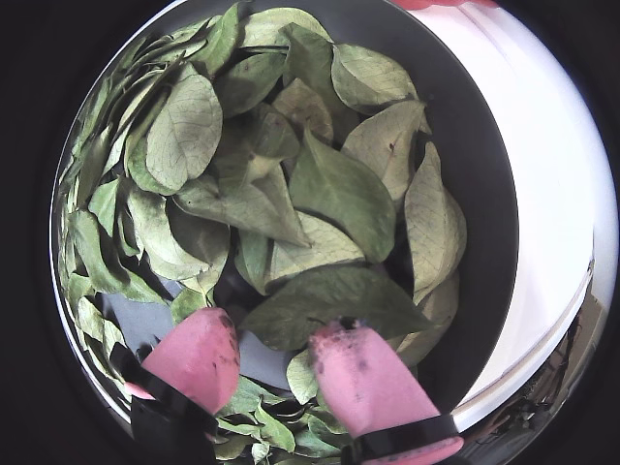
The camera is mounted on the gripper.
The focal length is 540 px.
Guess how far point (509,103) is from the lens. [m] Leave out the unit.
0.13
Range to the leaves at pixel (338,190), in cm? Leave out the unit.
12
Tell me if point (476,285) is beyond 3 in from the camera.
yep
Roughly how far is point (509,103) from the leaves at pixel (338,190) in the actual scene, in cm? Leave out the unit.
5
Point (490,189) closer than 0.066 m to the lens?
nope
